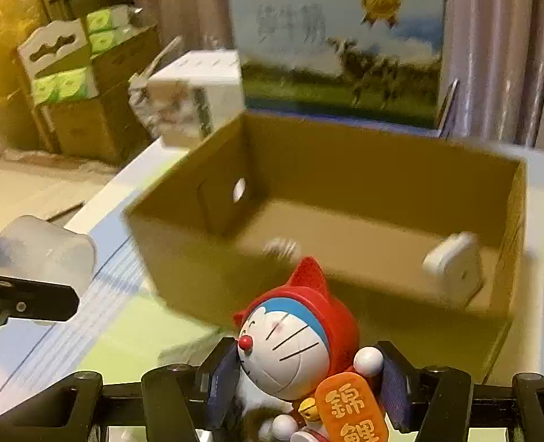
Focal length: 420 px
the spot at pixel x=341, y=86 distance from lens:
53.6 cm
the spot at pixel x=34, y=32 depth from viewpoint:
132.8 cm
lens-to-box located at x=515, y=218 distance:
33.4 cm
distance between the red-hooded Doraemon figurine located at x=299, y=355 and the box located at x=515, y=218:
30.7 cm
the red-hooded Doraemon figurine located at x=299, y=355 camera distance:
11.3 cm
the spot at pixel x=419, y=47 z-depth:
45.4 cm
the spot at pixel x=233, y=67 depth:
65.8 cm
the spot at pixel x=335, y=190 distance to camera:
53.1 cm
